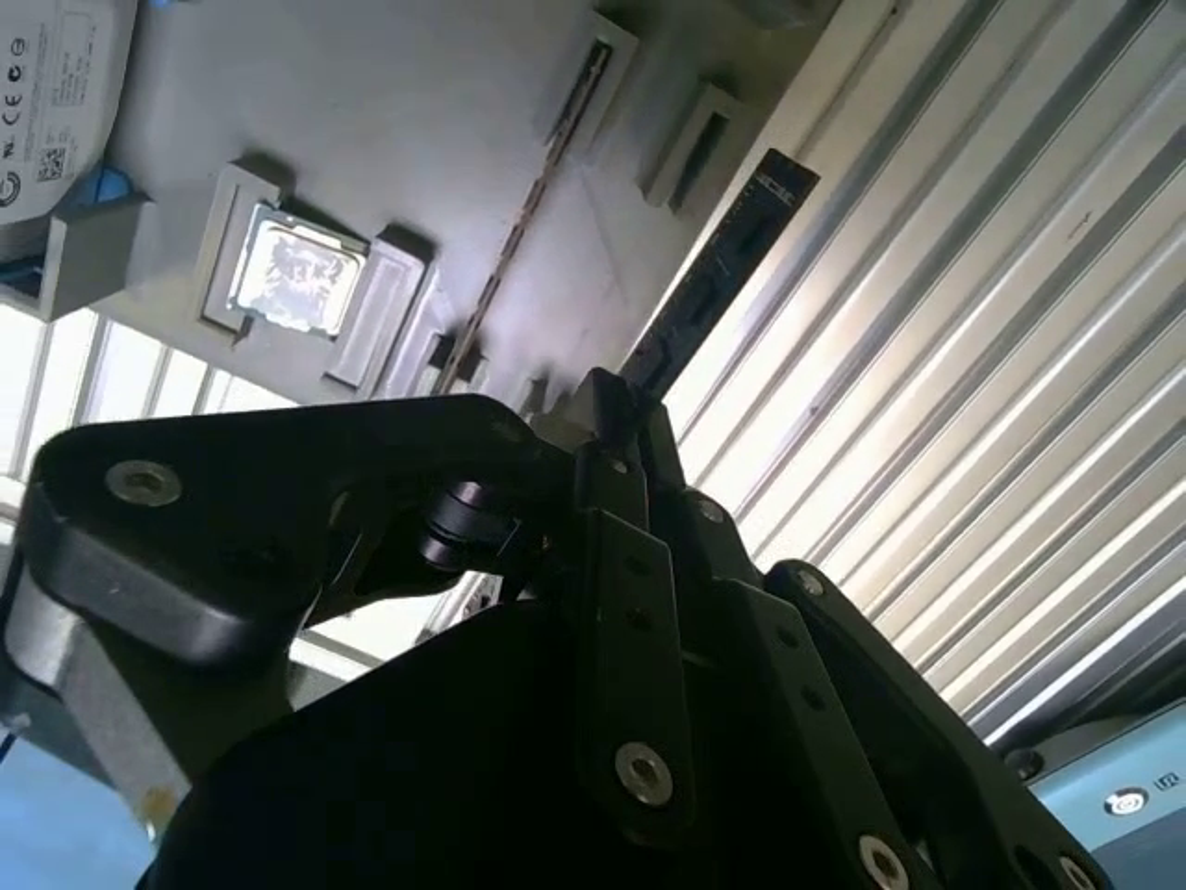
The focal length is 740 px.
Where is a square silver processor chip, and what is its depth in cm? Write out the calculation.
Pixel: (299, 273)
Edge pixels: (242, 255), (352, 293)
Size in pixels = sqrt((352 - 242)^2 + (293 - 255)^2) = 116 px
Physical size ≈ 3.4 cm
Depth = focal length * physical size / size in pixels = 740 * 3.4 / 116 = 21.7 cm
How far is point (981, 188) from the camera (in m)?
0.229
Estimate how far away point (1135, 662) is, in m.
0.322
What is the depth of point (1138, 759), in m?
0.293
